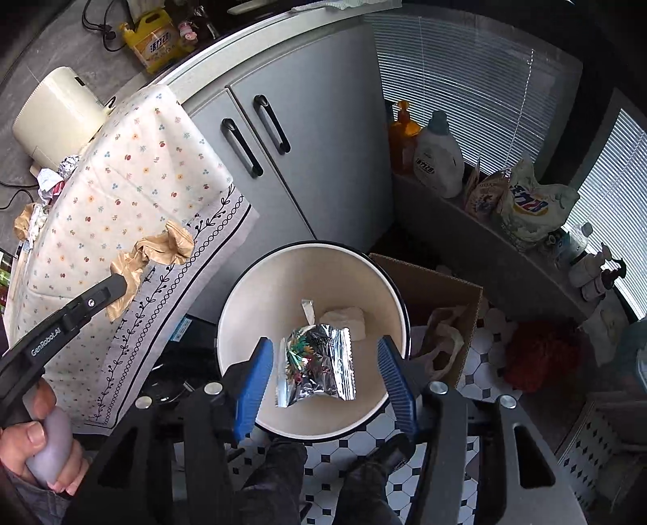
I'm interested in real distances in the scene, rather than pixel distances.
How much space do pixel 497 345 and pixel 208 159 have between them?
1066 millimetres

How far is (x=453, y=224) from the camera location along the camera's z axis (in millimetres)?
693

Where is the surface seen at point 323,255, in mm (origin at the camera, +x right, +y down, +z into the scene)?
(0, -28, 324)

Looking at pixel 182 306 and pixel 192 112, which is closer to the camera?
pixel 192 112

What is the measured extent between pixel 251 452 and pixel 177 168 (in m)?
1.094

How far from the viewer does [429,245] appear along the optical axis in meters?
0.901

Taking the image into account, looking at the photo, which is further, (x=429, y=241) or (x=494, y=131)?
(x=429, y=241)

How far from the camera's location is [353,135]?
49.1 centimetres

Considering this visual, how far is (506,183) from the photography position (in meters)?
0.469

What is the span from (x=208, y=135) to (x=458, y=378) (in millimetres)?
612

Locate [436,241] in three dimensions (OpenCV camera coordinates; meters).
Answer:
(0.419, -0.130, 0.845)

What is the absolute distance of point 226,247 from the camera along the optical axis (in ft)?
1.359

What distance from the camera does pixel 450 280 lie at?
20.43 inches

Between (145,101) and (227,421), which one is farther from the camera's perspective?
(145,101)

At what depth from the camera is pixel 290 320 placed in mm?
461

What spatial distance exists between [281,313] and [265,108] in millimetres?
340

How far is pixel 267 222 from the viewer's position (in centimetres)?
48.6

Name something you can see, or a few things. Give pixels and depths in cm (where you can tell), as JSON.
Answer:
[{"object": "shiny foil wrapper", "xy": [316, 366]}, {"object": "checkered floor", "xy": [481, 388], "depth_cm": 74.0}, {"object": "bin", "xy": [251, 291], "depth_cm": 34.5}]
